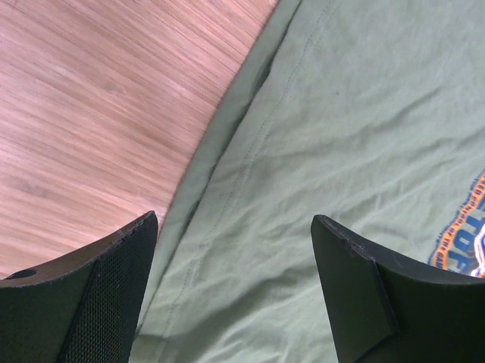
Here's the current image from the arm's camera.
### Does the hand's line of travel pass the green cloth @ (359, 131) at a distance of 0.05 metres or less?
no

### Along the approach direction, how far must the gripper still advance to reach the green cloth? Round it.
0.09 metres

